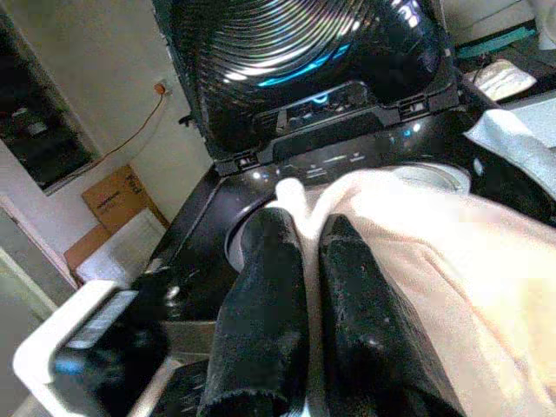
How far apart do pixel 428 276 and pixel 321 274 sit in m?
0.040

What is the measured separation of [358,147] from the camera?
67.9 centimetres

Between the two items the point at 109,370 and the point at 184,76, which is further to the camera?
the point at 184,76

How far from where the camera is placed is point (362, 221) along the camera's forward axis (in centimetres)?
10.3

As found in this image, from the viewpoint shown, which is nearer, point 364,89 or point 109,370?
point 109,370

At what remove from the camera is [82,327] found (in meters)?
0.135

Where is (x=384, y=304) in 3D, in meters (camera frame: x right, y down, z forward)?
(0.019, 0.018, 0.061)

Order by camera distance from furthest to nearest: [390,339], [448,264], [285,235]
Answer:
[448,264]
[285,235]
[390,339]

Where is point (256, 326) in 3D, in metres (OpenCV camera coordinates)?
(-0.003, 0.020, 0.058)

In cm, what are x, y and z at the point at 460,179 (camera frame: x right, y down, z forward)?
(29.3, -4.0, 55.8)

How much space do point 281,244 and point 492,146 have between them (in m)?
0.479

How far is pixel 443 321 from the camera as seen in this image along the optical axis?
3.46 inches

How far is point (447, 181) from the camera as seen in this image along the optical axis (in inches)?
22.83

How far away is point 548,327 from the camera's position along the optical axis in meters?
0.091

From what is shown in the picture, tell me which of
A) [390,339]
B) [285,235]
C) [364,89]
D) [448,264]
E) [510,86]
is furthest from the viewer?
[510,86]

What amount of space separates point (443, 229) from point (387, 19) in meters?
0.550

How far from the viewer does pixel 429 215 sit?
0.106m

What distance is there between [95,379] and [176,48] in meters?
0.648

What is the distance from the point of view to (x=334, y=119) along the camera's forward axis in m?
0.663

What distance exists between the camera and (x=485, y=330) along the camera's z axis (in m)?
0.088

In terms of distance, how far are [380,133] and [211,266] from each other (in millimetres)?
392

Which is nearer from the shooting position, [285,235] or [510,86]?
[285,235]
